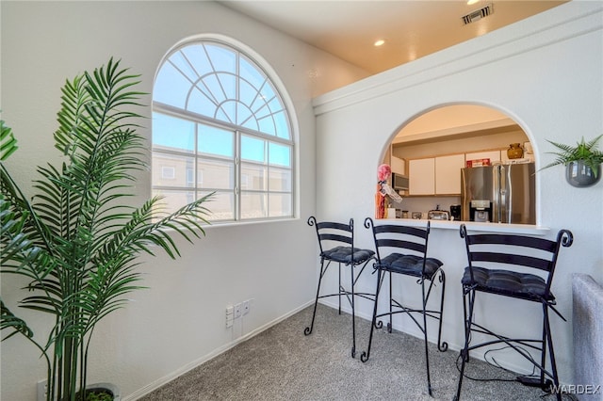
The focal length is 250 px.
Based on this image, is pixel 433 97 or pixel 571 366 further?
pixel 433 97

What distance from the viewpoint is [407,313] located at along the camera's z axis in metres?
2.45

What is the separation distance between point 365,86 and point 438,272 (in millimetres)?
2003

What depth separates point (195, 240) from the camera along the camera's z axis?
78.7 inches

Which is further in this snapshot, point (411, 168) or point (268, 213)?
point (411, 168)

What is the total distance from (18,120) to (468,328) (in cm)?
289

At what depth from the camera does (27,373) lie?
1.34 m

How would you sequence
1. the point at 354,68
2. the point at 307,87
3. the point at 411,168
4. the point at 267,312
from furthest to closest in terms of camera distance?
the point at 411,168, the point at 354,68, the point at 307,87, the point at 267,312

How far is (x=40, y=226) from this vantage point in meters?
1.09

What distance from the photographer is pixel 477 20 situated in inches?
103

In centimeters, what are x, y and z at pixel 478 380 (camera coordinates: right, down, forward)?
(126, 129, 179)

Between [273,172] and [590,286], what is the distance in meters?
2.50

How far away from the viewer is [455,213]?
4.44 meters

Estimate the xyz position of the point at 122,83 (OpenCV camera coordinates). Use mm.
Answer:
(-1240, -811, 1737)

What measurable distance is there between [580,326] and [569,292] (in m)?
0.27

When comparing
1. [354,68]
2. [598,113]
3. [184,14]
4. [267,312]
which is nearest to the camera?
[598,113]

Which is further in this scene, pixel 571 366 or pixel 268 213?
pixel 268 213

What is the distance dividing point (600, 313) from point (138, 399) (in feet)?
8.83

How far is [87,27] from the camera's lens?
154 cm

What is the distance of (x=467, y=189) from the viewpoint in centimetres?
401

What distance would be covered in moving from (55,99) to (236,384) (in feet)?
7.01

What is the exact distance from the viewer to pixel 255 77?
2.68m

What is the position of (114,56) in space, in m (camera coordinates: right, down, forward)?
(-1.22, -0.94, 1.64)
